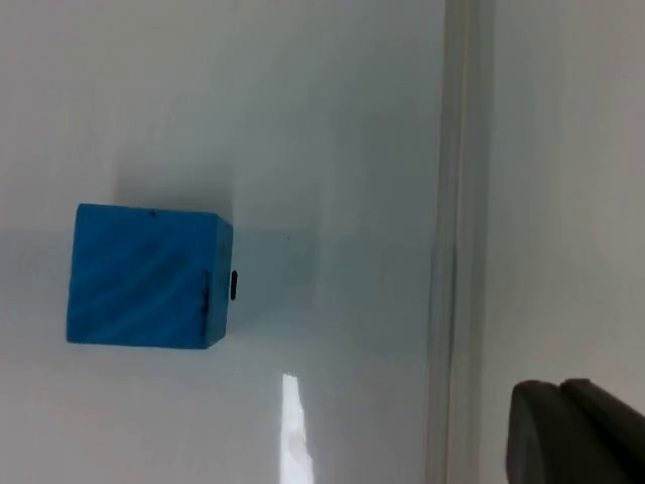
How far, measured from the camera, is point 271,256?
271 mm

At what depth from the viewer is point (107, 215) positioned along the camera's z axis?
22.0 cm

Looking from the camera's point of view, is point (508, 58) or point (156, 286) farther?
point (508, 58)

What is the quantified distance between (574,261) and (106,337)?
19.9 cm

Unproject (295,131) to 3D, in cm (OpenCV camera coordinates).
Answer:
(-1.1, -5.8, 27.6)

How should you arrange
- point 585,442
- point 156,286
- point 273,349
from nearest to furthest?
point 585,442, point 156,286, point 273,349

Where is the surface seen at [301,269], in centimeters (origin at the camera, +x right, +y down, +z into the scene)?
(-0.9, 0.5, 27.1)

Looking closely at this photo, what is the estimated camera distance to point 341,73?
0.279 meters

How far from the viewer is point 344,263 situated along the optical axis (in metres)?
0.272

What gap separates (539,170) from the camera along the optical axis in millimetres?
279

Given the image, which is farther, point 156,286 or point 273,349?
point 273,349

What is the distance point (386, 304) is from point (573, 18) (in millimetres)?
158

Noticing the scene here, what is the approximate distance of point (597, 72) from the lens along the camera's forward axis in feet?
0.930

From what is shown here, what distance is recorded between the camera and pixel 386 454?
0.266 m

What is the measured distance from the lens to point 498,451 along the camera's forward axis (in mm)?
269

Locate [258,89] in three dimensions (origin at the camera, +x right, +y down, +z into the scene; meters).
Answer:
(-0.028, -0.077, 0.277)

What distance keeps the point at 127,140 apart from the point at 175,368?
10.3 centimetres

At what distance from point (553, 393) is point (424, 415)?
0.164 metres

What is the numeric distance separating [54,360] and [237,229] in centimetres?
9.6

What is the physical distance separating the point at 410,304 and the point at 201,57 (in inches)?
5.71

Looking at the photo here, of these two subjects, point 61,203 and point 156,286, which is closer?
point 156,286

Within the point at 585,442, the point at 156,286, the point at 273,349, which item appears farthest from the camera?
the point at 273,349

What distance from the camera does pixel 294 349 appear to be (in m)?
0.269
